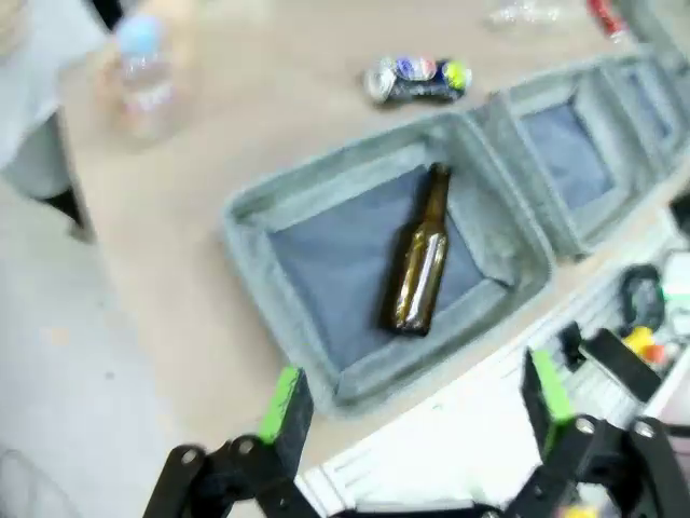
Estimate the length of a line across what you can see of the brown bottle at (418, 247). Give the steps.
Actual size ~ 4.5 cm
Edge pixels: (402, 244), (445, 254)
Apparent size = sqrt((445 - 402)**2 + (254 - 244)**2) = 44 px
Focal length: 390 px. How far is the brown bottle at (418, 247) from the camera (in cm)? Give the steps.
Distance from the camera = focal length * actual size / apparent size = 390 * 4.5 / 44 = 39.9 cm
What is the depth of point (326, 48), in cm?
46.5
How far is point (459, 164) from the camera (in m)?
0.429
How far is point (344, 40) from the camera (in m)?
0.474
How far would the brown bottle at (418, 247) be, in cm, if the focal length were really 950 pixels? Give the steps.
Distance from the camera = focal length * actual size / apparent size = 950 * 4.5 / 44 = 97.2 cm
